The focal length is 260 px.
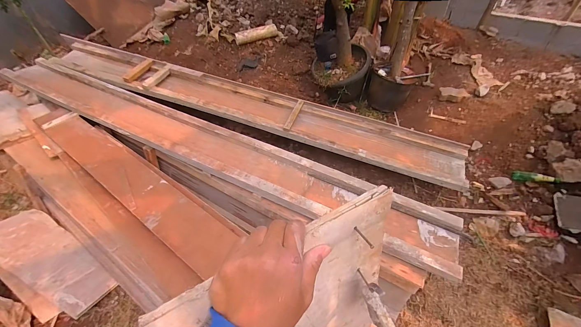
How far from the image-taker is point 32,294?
1.23 m

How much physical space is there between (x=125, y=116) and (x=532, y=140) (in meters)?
2.79

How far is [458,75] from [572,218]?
139.9cm

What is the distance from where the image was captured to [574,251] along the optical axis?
1391mm

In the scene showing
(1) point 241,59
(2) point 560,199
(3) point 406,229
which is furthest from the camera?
(1) point 241,59

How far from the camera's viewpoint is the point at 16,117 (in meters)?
1.86

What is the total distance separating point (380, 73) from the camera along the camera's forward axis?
86.21 inches

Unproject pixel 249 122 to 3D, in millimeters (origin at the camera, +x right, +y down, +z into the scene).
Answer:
(-271, -274, 1732)

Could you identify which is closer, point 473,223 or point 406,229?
point 406,229

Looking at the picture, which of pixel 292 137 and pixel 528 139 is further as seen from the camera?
pixel 528 139

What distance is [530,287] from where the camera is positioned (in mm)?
1346

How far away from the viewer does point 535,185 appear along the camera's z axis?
5.527 feet

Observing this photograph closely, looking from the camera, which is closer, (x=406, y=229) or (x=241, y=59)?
(x=406, y=229)

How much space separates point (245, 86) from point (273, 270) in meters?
1.85

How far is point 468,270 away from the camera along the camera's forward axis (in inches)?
56.29

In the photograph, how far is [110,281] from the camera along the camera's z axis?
1356 mm

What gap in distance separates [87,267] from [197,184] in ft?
2.33

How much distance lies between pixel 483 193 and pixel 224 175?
1.67 m

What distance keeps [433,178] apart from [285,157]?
0.89 meters

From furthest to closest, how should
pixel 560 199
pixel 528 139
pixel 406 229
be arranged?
pixel 528 139
pixel 560 199
pixel 406 229

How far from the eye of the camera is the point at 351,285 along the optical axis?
17.11 inches

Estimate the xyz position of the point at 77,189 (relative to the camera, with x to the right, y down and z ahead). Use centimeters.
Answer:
(-108.3, 13.3, 131.9)

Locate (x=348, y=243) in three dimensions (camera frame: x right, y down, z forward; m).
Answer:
(0.078, 0.107, 0.346)
